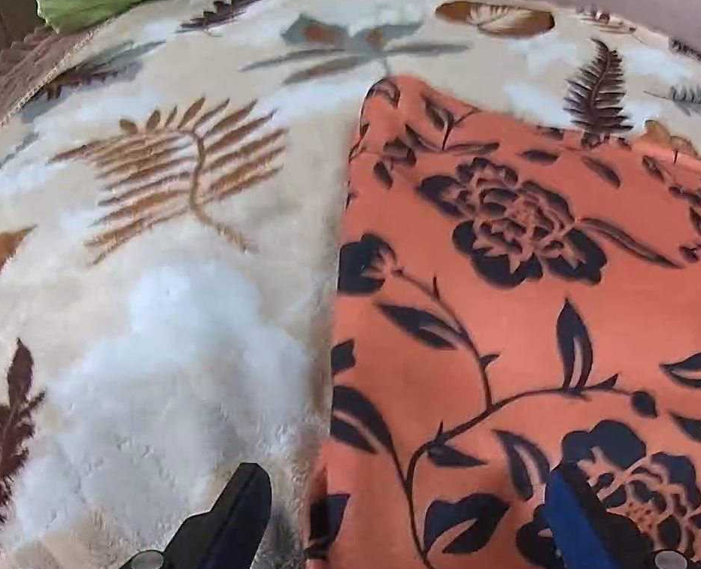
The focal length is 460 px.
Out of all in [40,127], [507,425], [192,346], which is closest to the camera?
[507,425]

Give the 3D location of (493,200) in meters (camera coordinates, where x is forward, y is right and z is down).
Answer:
(0.186, 0.059, -0.037)

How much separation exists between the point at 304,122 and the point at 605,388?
0.216 meters

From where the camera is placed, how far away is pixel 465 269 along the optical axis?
160 mm

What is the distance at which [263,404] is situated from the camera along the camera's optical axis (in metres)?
0.147

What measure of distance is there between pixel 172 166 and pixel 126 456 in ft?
0.518

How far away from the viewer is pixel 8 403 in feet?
0.502

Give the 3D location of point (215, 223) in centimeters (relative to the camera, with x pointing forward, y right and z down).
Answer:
(19.3, -5.8, -2.7)

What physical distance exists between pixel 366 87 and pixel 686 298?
0.234 meters

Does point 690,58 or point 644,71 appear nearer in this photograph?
point 644,71

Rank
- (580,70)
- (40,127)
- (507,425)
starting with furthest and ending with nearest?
(580,70) → (40,127) → (507,425)

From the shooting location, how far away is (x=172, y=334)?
159mm

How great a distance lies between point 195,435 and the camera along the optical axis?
0.141 metres

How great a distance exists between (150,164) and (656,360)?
10.45 inches

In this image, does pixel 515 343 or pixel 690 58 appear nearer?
pixel 515 343

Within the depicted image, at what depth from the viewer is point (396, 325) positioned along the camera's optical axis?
0.472ft

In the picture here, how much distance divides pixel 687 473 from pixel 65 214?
0.310 metres

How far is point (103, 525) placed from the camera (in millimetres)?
127

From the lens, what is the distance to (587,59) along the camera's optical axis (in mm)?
370

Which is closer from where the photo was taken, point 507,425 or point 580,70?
point 507,425

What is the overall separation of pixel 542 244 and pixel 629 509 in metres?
0.105

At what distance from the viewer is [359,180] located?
186mm

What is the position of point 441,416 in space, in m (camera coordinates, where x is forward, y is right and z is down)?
(0.130, 0.027, 0.039)
